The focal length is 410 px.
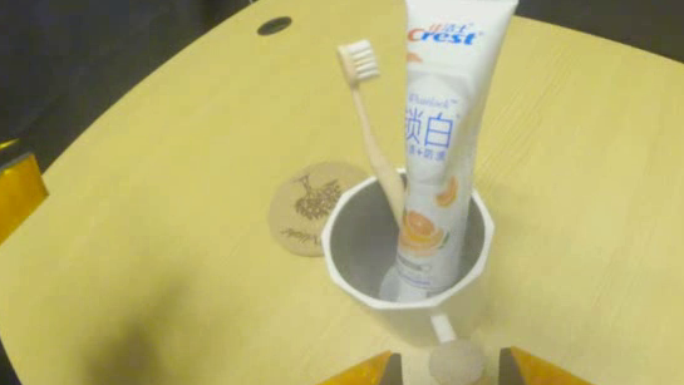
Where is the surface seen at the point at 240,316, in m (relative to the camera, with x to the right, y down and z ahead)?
(-0.085, 0.109, 0.301)

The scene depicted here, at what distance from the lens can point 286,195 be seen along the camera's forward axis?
361mm

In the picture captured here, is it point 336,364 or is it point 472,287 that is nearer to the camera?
point 472,287

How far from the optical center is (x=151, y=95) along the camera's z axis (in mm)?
581

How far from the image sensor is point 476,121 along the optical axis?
154mm

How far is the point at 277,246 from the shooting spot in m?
0.331

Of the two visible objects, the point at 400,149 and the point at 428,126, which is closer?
the point at 428,126

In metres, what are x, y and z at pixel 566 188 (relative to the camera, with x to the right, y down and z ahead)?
(0.173, -0.002, 0.277)

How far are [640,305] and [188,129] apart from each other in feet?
1.671

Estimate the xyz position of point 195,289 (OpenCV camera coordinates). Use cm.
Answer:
(-13.3, 9.4, 33.1)

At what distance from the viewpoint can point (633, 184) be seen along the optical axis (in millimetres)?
256

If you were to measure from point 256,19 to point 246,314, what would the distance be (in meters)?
0.575

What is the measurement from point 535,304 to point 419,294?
103 mm

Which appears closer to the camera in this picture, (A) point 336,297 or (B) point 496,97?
(A) point 336,297

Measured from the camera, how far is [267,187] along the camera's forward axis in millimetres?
376

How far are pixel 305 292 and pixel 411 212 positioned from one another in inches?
6.23

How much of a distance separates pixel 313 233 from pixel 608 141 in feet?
0.880

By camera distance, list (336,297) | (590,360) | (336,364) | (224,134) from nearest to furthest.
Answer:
1. (590,360)
2. (336,364)
3. (336,297)
4. (224,134)

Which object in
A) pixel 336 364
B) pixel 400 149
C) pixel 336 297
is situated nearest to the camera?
pixel 336 364

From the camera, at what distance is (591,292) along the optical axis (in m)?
0.221

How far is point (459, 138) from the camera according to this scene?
152 millimetres

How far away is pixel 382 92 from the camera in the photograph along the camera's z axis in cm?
41.4

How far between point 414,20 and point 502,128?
216 millimetres
